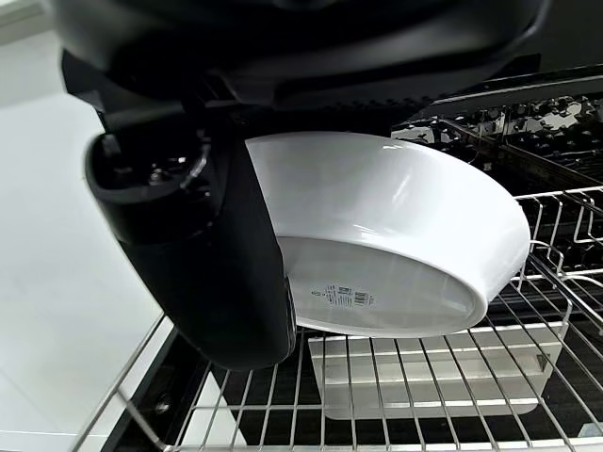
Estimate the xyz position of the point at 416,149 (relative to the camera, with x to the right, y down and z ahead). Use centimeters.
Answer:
(4.1, -3.0, 10.1)

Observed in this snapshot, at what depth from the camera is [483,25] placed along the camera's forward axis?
0.040 meters

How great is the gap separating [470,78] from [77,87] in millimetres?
67

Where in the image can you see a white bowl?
(377, 236)

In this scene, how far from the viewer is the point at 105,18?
0.126 ft

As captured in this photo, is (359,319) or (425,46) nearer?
(425,46)

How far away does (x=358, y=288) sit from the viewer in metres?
0.176

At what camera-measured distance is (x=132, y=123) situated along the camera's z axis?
0.052 metres

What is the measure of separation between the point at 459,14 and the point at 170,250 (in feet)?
0.195

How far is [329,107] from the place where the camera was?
0.059m

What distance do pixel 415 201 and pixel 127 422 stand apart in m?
0.236

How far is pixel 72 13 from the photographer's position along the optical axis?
0.123 feet

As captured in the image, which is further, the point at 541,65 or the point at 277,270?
the point at 541,65

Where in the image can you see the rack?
[404,396]

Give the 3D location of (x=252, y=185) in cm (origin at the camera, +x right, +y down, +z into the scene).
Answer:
(-1.2, -1.2, 6.7)

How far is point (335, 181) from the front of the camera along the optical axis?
10.5 centimetres

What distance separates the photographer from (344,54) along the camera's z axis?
45mm

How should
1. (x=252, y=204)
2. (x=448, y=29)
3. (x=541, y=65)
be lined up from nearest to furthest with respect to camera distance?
(x=448, y=29), (x=252, y=204), (x=541, y=65)

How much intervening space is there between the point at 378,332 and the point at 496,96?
0.204 metres
